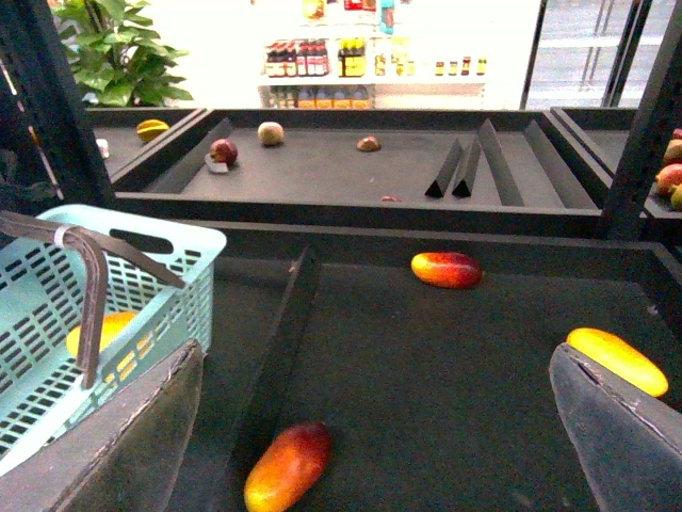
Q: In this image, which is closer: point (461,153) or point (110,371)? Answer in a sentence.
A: Point (110,371) sits closer.
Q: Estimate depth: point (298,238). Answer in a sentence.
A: Its depth is about 0.850 meters.
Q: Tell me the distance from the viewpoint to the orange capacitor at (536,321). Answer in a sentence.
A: This photo doesn't show any orange capacitor.
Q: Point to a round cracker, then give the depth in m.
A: I can't spot any round cracker.
